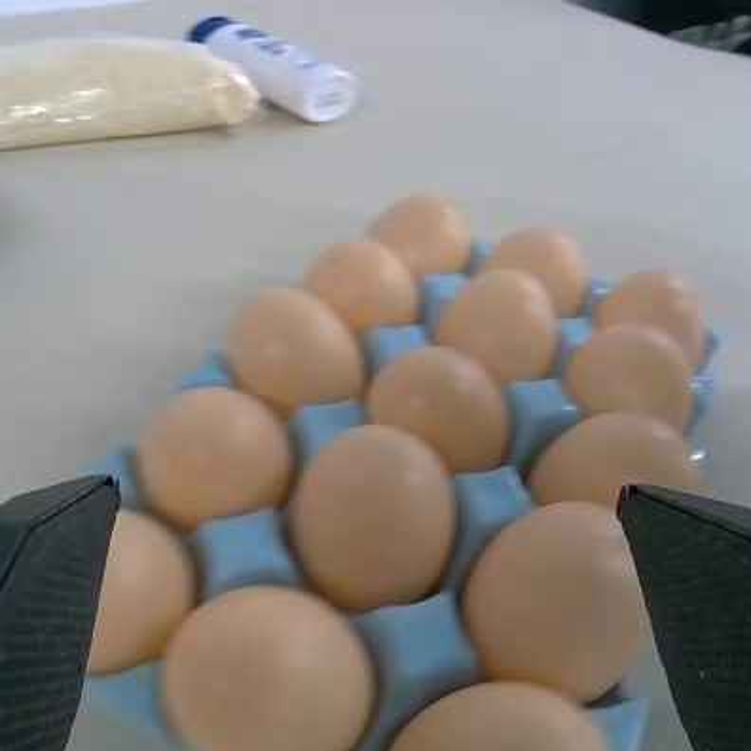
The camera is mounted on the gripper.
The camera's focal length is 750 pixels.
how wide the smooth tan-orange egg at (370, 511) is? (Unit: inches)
1.6 inches
